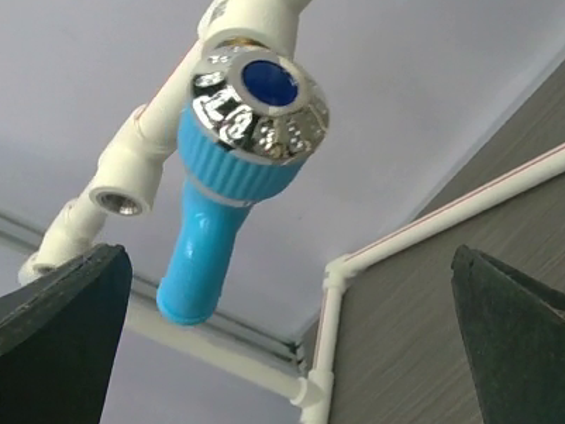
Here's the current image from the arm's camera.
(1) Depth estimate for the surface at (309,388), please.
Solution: 26.9in
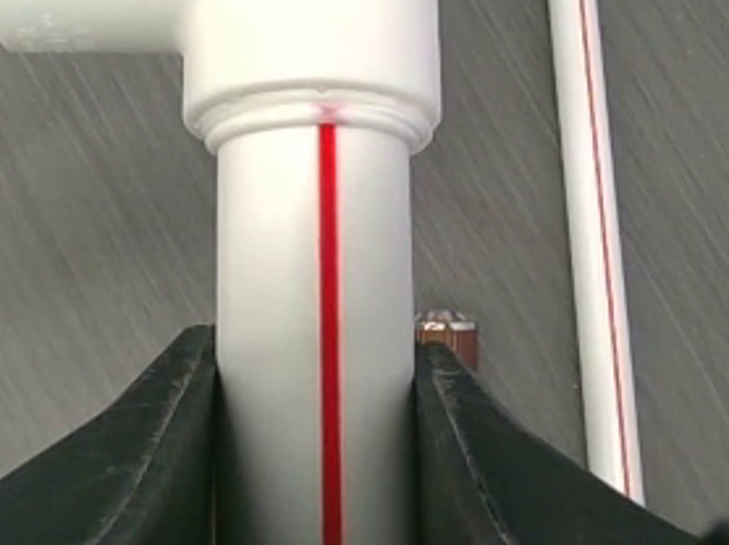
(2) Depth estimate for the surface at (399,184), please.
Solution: 5.2in
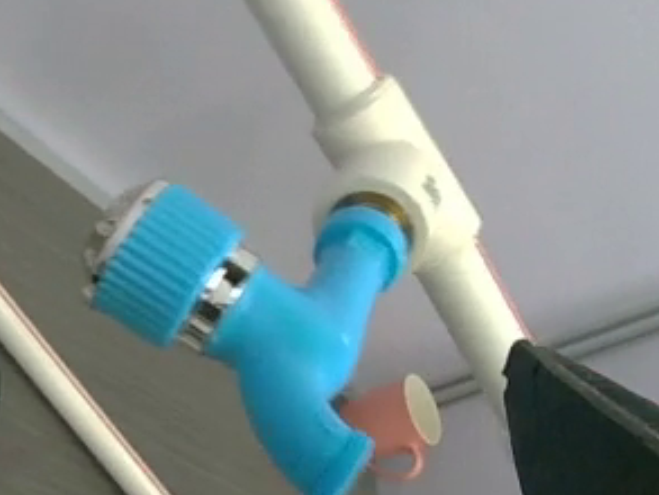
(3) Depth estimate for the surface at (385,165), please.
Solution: 10.8in
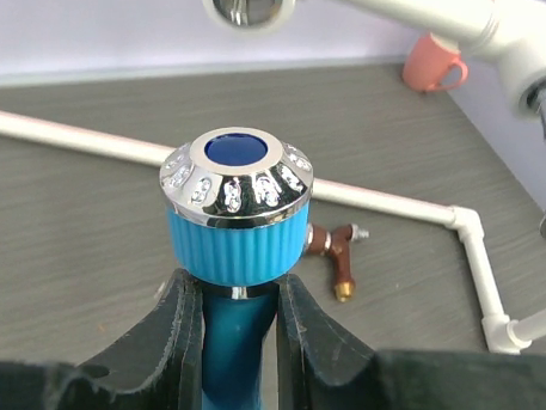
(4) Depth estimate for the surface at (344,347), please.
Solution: 3.3in
